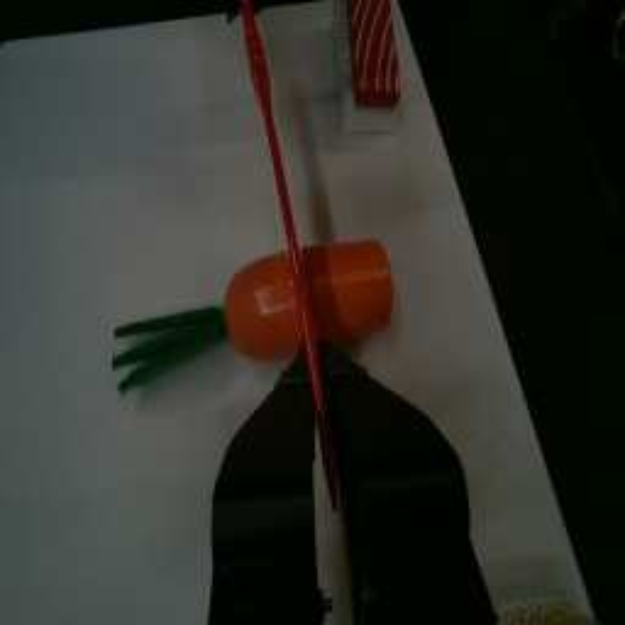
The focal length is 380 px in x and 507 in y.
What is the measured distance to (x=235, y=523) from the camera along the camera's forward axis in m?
0.070

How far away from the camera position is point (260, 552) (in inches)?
2.75

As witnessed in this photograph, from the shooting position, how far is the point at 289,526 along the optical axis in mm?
70

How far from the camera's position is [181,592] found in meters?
0.165

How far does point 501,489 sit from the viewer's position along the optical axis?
0.183 m
